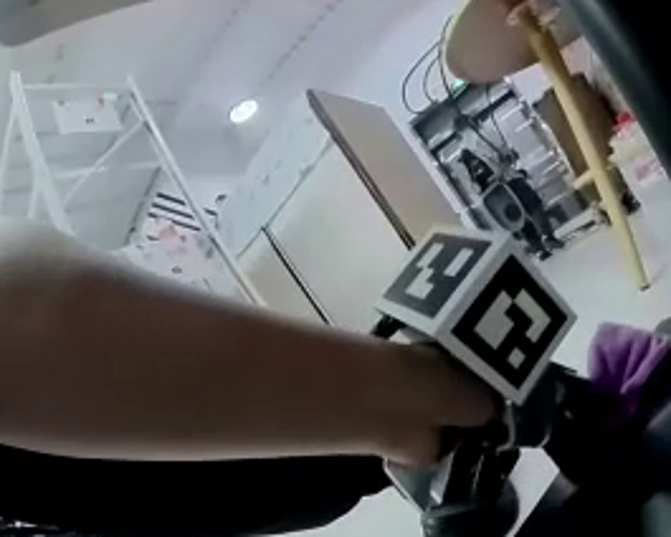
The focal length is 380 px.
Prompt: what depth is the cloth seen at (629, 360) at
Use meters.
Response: around 0.227 meters

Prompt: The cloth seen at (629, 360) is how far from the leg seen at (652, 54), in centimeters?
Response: around 21.5 centimeters

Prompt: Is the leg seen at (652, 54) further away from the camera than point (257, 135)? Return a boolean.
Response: false

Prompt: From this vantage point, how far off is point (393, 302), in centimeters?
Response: around 20.1 centimeters

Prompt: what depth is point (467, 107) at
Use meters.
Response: around 4.329 meters

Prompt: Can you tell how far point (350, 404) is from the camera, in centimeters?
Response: around 17.8 centimeters

